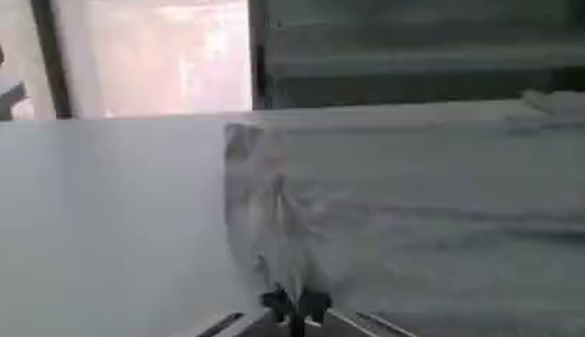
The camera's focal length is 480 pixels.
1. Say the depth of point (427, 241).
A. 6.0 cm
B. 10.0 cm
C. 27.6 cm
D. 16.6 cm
C
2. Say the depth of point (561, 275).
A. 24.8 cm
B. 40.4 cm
A
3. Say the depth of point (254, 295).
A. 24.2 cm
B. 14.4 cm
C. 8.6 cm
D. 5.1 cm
A
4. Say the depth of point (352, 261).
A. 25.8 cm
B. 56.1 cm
A
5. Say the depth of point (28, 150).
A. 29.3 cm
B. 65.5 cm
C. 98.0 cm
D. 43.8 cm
D
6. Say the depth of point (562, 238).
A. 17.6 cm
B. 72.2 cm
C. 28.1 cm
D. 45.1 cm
C
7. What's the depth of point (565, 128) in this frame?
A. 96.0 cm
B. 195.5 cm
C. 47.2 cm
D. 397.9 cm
C
